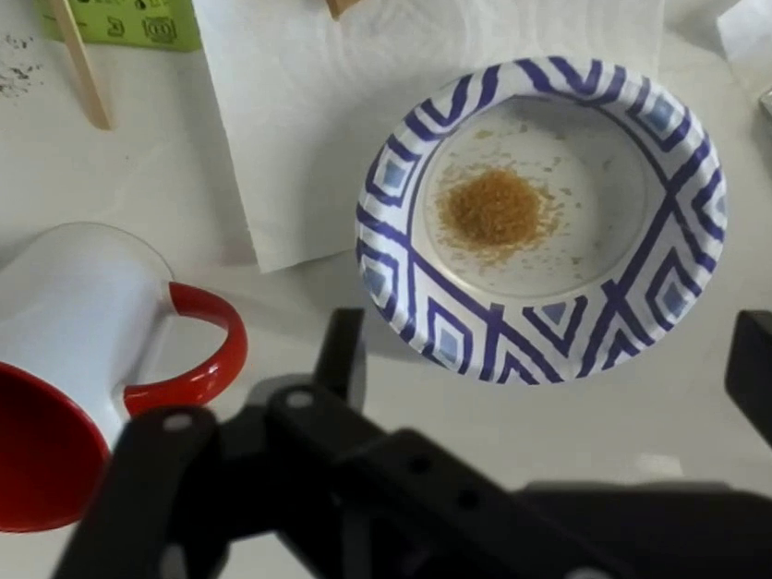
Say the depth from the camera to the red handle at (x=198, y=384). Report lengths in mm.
Maybe 258mm.
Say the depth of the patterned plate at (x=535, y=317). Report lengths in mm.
Maybe 326mm.
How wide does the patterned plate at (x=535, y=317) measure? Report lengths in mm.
Something like 148mm.
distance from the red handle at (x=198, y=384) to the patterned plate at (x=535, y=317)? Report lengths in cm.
That's roughly 15.7cm.
